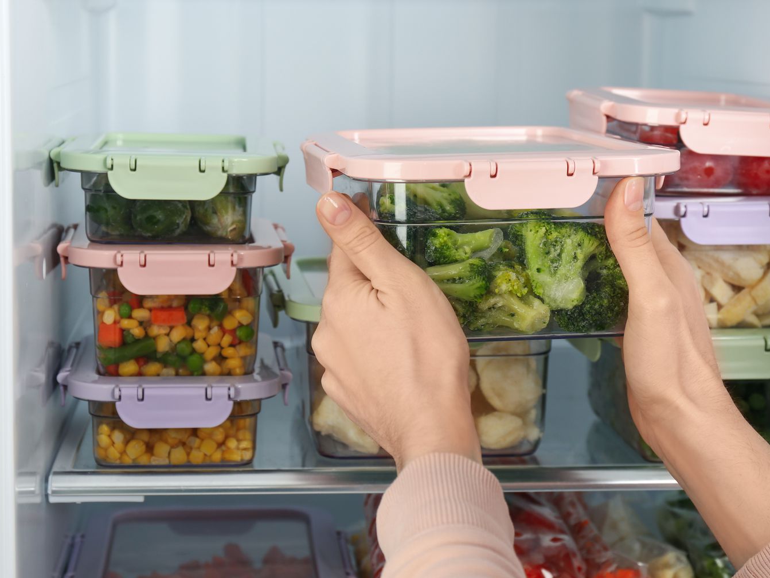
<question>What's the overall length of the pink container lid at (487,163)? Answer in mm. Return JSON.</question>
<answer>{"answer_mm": 200}</answer>
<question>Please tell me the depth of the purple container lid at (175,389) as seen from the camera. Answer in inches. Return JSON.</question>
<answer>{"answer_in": 33.5}</answer>
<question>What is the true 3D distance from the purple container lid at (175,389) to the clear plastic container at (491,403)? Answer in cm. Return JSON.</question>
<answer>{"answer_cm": 19.7}</answer>
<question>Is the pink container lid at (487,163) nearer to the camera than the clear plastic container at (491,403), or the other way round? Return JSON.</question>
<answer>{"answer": "pink container lid"}</answer>
